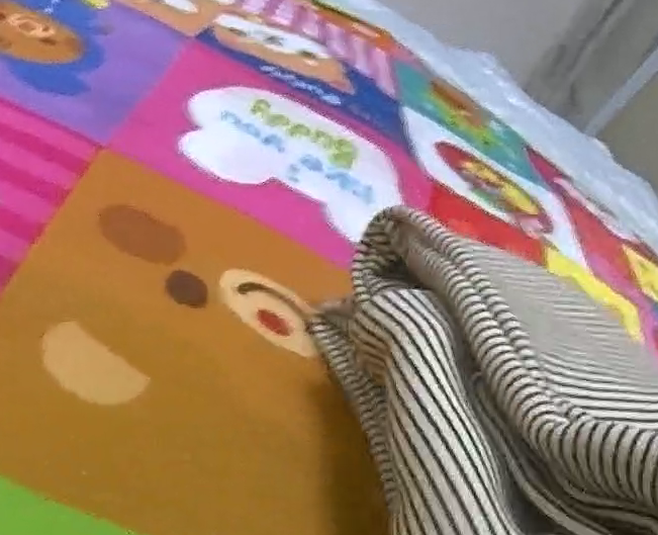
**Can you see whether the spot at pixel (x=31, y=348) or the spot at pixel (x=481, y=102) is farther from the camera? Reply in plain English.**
Probably the spot at pixel (x=481, y=102).

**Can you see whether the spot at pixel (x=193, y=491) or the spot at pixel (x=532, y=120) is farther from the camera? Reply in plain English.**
Probably the spot at pixel (x=532, y=120).

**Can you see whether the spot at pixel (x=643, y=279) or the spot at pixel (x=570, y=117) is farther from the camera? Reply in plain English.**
Probably the spot at pixel (x=570, y=117).

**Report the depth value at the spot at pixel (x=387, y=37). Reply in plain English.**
It's roughly 971 mm from the lens.

